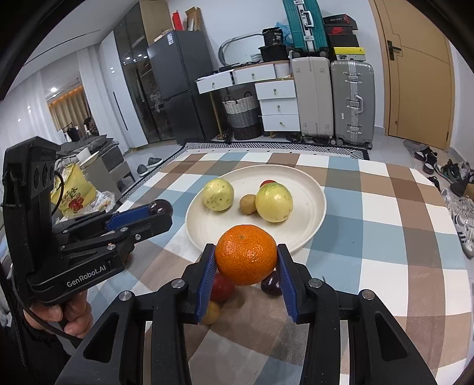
Q1. Which of these is closer to the viewer: the small yellow-brown fruit seen at [212, 313] or the plate seen at [314, 202]?
A1. The small yellow-brown fruit

Q2. The red fruit seen at [221, 287] — depth?
A2. Approximately 0.6 feet

Q3. Quick one: the point at [359, 140] nearer the lens than the point at [208, 99]? Return a boolean.
A3. True

Q4. Camera distance of the point at [140, 106]?
A4. Approximately 8.5 feet

Q5. how far away is the point at [119, 145] from the camera in this shot
A5. Approximately 10.4 feet

